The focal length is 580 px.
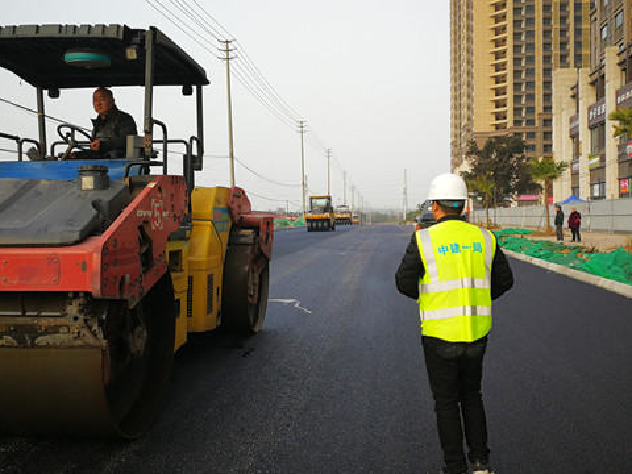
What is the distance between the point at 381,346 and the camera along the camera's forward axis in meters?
6.31

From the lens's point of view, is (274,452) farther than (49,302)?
Yes

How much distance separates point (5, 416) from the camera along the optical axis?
3113mm

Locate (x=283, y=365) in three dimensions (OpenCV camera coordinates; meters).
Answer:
(-0.30, 1.22, 5.56)

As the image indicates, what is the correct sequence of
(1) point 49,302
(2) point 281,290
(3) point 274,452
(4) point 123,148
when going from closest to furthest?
1. (1) point 49,302
2. (3) point 274,452
3. (4) point 123,148
4. (2) point 281,290

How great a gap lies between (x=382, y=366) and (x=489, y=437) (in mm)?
1795

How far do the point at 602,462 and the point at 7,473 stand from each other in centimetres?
334

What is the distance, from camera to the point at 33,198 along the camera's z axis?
3334mm

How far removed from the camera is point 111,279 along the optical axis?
9.55 feet

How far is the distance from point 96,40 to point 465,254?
3097mm

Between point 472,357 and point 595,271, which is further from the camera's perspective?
point 595,271

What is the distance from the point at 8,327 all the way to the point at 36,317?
0.16 meters

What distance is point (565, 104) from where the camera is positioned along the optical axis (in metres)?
57.8

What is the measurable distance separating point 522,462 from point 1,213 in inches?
127

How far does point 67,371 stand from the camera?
2977 mm

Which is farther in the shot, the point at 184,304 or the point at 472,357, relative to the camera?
the point at 184,304

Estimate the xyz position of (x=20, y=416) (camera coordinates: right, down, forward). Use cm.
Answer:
(-155, 94, 311)

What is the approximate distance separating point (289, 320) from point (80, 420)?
4.83m

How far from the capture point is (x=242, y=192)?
621 centimetres

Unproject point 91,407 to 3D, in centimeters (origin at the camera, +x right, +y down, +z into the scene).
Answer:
(-117, 89, 307)

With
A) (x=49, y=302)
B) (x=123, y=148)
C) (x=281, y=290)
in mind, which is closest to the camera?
(x=49, y=302)

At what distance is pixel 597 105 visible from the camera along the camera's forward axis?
159 ft

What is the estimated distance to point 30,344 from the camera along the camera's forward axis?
9.71 feet
